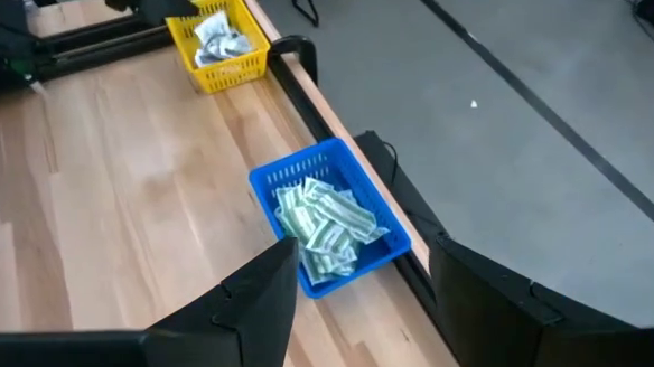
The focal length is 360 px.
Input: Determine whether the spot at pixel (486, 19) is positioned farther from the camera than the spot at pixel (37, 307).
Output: yes
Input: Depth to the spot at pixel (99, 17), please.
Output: 23.7 inches
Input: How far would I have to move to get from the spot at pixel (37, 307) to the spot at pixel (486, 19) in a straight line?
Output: 91.5 inches
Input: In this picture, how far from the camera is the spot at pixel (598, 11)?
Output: 83.0 inches
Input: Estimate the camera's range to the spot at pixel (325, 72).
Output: 70.2 inches
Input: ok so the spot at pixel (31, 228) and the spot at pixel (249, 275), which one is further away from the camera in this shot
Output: the spot at pixel (31, 228)
